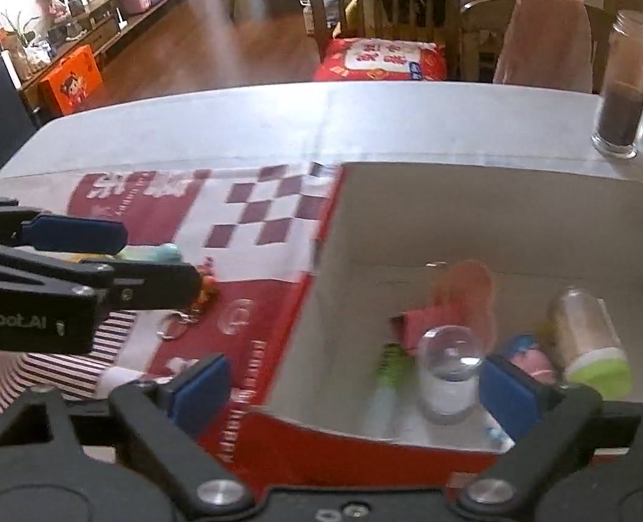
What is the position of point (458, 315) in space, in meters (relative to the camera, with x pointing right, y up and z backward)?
(0.093, -0.038, -0.303)

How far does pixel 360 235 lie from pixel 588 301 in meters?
0.190

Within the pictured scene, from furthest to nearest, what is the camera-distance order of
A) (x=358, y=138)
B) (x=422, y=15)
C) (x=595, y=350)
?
(x=422, y=15) > (x=358, y=138) > (x=595, y=350)

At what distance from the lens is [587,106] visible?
53.5 centimetres

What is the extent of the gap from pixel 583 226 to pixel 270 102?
1.522 ft

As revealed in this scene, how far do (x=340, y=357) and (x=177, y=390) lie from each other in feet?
0.816

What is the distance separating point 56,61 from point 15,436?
3.094m

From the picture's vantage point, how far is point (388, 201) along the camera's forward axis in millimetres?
352

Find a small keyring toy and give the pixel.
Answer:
(189, 315)

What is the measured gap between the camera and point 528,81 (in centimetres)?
87.2

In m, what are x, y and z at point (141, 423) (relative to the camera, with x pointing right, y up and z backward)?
(-0.032, -0.029, -0.073)

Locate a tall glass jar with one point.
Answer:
(629, 80)

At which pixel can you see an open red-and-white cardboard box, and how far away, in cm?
[497, 198], 32.8 cm

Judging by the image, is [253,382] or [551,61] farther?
[551,61]

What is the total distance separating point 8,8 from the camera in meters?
2.130

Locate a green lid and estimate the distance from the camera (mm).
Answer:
(600,374), 233 mm

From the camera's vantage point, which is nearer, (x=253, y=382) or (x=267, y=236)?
(x=253, y=382)

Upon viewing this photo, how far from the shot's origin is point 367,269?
0.396m

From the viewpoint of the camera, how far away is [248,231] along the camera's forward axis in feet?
1.490

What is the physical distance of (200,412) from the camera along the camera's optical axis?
0.107 metres

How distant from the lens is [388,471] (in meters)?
0.211

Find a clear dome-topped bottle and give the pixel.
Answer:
(449, 369)

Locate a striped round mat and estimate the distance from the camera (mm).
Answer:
(53, 369), 368 mm
